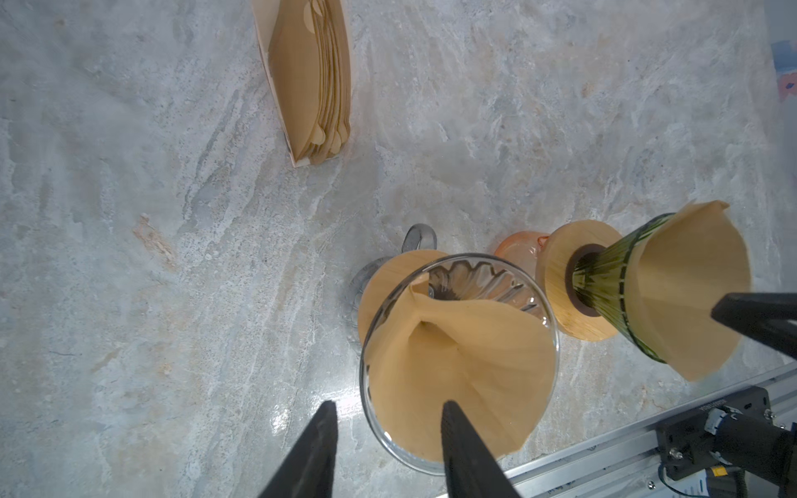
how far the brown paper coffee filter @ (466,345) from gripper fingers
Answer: approx. 4.1 in
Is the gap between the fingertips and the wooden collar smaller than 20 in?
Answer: yes
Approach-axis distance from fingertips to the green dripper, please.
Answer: approx. 3.8 in
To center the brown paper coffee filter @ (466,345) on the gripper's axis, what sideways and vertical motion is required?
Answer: 2.0 in to the right / 1.8 in down
